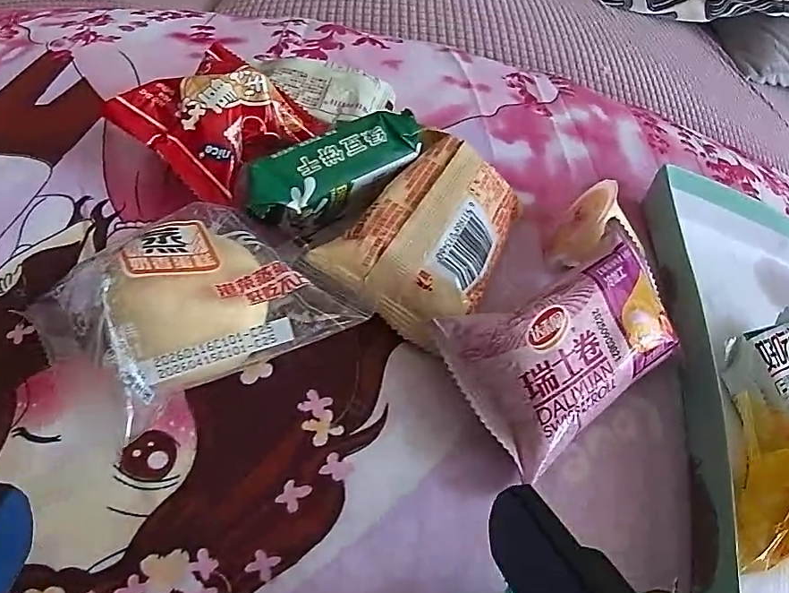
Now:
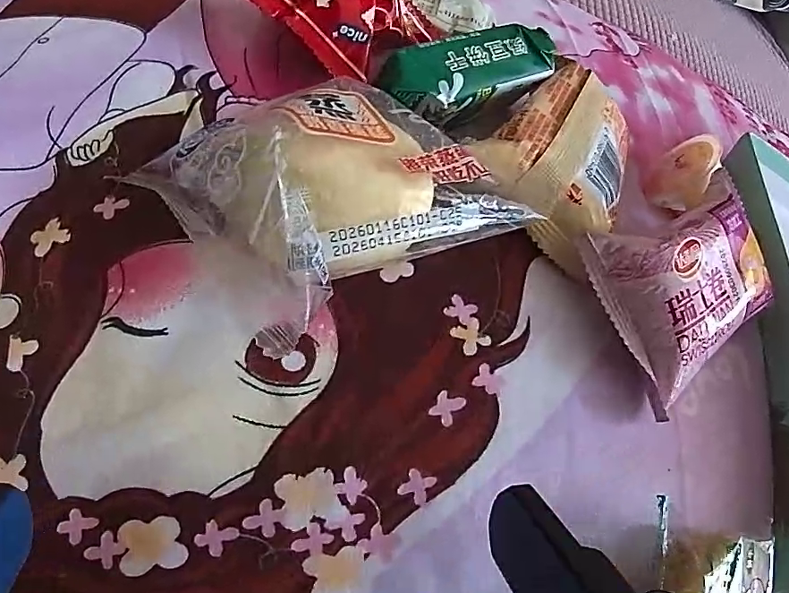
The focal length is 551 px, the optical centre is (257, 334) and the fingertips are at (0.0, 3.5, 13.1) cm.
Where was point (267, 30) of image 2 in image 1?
[152, 153]
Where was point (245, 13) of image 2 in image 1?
[132, 140]
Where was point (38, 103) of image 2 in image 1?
out of view
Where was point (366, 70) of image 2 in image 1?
[231, 185]
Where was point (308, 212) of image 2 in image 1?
[132, 345]
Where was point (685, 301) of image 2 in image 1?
[543, 373]
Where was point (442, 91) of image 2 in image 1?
[294, 198]
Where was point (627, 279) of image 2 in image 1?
[479, 359]
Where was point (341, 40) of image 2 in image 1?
[207, 159]
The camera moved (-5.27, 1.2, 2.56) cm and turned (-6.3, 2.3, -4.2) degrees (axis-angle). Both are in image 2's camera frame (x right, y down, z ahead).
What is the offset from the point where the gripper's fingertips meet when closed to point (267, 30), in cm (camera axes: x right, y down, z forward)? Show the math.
Match in image 1: (152, 153)
Lens distortion: large, but it mostly cancels out here
Corrected for the turn = (152, 153) rotated by (6.3, -2.3, 4.2) degrees = (140, 73)
Parallax in x = 140 − 267 = -127 px
Pixels from centre = 140 − 257 = -117 px
Depth = (focal length × move right − pixels from centre × move ahead) ÷ parallax = (551 × (-5.27) − (-117) × 2.56) ÷ (-127) = (-2903.77 − (-299.52)) ÷ (-127) = -2604.25 ÷ (-127) = 20.5 cm
Right of the camera ≈ 0.4 cm
Down from the camera ≈ -12.7 cm
From the fingertips = (right, down, depth) − fingertips = (0.4, -12.7, 20.5) − (0.0, 3.5, 13.1) = (0.4, -16.2, 7.4) cm
Between the fingers? no
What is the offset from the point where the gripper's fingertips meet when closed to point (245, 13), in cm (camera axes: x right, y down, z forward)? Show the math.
Match in image 1: (132, 140)
Lens distortion: large, but it mostly cancels out here
Corrected for the turn = (132, 140) rotated by (6.3, -2.3, 4.2) degrees = (120, 56)
Parallax in x = 120 − 245 = -125 px
Pixels from centre = 120 − 257 = -137 px
Depth = (focal length × move right − pixels from centre × move ahead) ÷ parallax = (551 × (-5.27) − (-137) × 2.56) ÷ (-125) = (-2903.77 − (-350.72)) ÷ (-125) = -2553.05 ÷ (-125) = 20.4 cm
Right of the camera ≈ -0.5 cm
Down from the camera ≈ -13.5 cm
From the fingertips = (right, down, depth) − fingertips = (-0.5, -13.5, 20.4) − (0.0, 3.5, 13.1) = (-0.5, -17.0, 7.3) cm
Between the fingers? no
